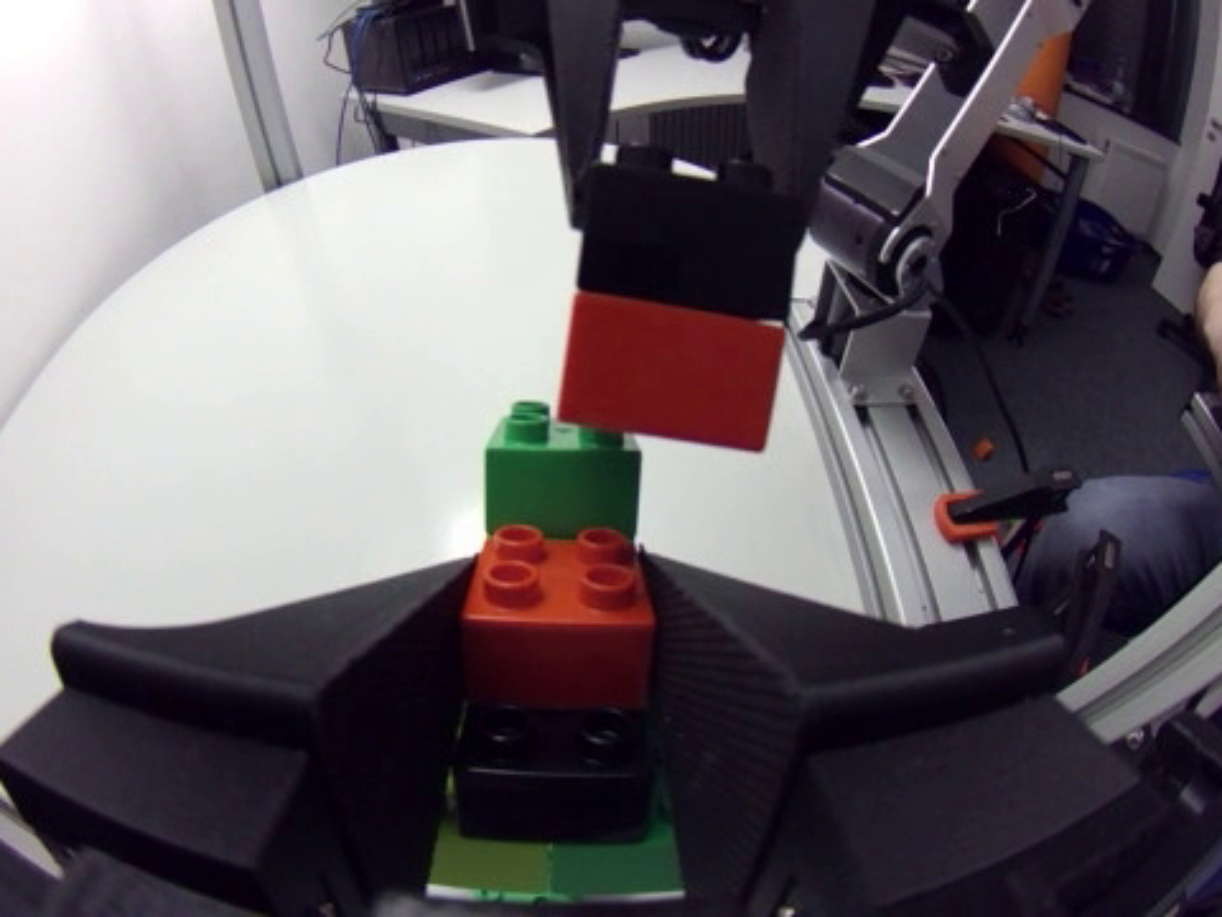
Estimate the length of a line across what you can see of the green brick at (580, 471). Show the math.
Physical size ≈ 3.1 cm
Edges: (484, 471), (640, 471)
Size in pixels = 640 - 484 = 156 px
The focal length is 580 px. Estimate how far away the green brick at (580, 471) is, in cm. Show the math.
Distance = focal length * physical size / size in pixels = 580 * 3.1 / 156 = 11.5 cm
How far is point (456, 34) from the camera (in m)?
1.125
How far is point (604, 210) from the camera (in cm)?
7.2
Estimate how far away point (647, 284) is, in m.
0.073
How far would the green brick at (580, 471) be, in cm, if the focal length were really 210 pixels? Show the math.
Distance = focal length * physical size / size in pixels = 210 * 3.1 / 156 = 4.2 cm
